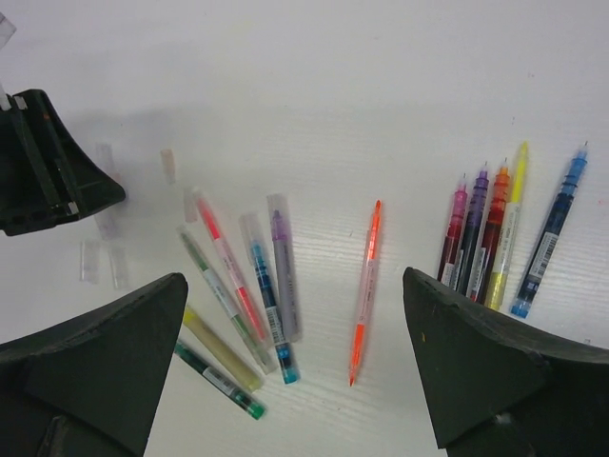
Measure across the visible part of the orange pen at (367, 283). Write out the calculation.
Actual size ~ 13.7 cm
Edges: (352, 385), (380, 201)
Size in pixels = sqrt((380 - 352)**2 + (385 - 201)**2) = 186 px
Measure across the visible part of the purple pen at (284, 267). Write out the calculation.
Actual size ~ 12.0 cm
Edges: (276, 194), (292, 341)
Size in pixels = sqrt((292 - 276)**2 + (341 - 194)**2) = 148 px
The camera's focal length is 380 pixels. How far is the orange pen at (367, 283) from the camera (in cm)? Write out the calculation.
Depth = focal length * actual size / size in pixels = 380 * 13.7 / 186 = 28.0 cm
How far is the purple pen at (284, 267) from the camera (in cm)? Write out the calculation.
Depth = focal length * actual size / size in pixels = 380 * 12.0 / 148 = 30.8 cm
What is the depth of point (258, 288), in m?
0.311
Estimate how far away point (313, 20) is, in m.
0.336
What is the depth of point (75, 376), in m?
0.078
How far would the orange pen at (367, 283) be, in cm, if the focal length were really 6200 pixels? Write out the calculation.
Depth = focal length * actual size / size in pixels = 6200 * 13.7 / 186 = 456.7 cm
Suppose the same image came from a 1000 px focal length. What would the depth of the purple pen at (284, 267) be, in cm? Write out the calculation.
Depth = focal length * actual size / size in pixels = 1000 * 12.0 / 148 = 81.1 cm
